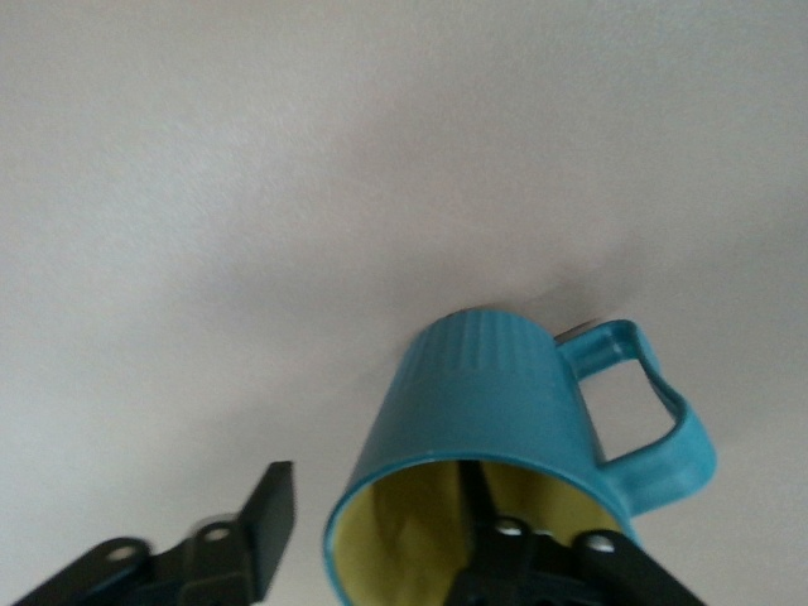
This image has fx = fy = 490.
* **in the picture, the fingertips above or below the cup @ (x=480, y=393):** below
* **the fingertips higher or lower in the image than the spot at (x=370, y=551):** higher
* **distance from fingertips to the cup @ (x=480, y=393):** 5 cm
